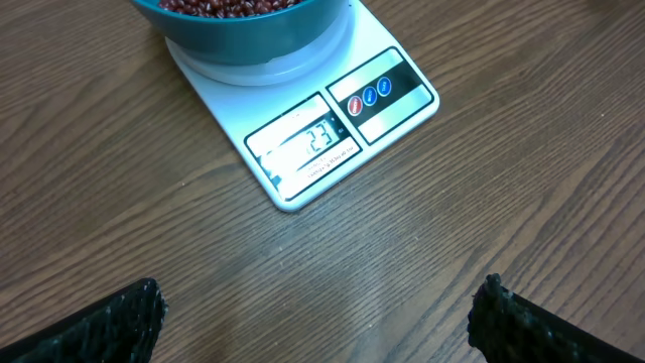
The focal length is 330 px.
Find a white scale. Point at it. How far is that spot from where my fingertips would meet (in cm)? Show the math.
Where the fingertips would meet: pixel (321, 298), depth ≈ 9.5 cm
White scale: pixel (312, 110), depth ≈ 24.2 cm
Forward = object depth - fingertip depth = 24.2 - 9.5 = 14.7 cm
Right of the fingertips ≈ -0.8 cm
Down from the fingertips ≈ -8.7 cm
Straight-line distance = √(forward² + right² + down²) = √(14.7² + (-0.8)² + (-8.7)²) = 17.1 cm
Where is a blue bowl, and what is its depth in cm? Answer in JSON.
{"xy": [240, 40], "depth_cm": 18.3}
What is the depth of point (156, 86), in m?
0.266
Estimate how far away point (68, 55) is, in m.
0.271
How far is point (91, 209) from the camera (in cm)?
23.5
